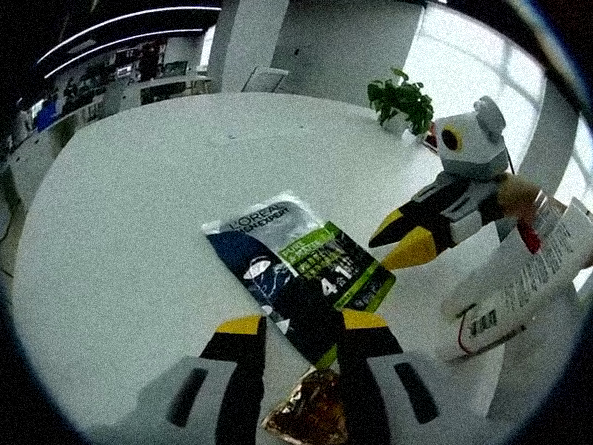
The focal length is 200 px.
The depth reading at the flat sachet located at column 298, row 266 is 161 mm.
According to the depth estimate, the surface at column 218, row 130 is 348 mm from the camera.
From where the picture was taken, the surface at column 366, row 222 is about 233 mm away.
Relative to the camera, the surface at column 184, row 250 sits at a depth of 148 mm.
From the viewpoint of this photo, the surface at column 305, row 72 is 2387 mm away.
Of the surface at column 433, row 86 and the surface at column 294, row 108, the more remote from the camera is the surface at column 433, row 86.
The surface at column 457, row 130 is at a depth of 119 mm.
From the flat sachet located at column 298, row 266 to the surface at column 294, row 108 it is 648 mm.
